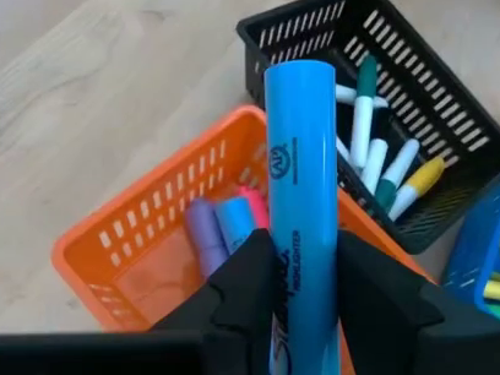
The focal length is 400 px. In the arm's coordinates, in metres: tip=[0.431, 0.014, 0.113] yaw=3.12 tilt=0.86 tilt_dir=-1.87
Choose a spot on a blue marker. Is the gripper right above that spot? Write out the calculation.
Blue marker: at (302, 135)
Where the gripper would land: (298, 245)
Offset right in the picture ≈ -0.009 m
Offset up in the picture ≈ 0.017 m
Picture right, in the arm's axes = (cos(yaw), sin(yaw)) = (cos(3.12), sin(3.12)) = (-1.000, 0.022)
Picture up, in the arm's axes = (-sin(yaw), cos(yaw)) = (-0.022, -1.000)
Move = offset right × picture right + offset up × picture up = -0.009 × (-1.000, 0.022) + 0.017 × (-0.022, -1.000) = (0.009, -0.017) m
Target = tip + move = (0.431, 0.014) + (0.009, -0.017) = (0.440, -0.003) m
Length of the move = √(0.009² + (-0.017)²) = 0.019 m
Lined up (within 0.02 m)? 0.019 < 0.02, so yes
